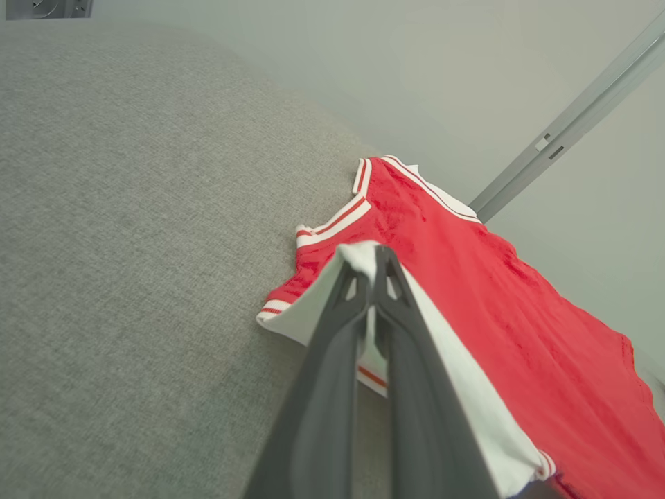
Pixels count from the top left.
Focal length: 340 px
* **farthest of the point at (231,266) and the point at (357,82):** point at (357,82)
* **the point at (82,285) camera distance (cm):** 16
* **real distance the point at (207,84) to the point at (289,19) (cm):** 46
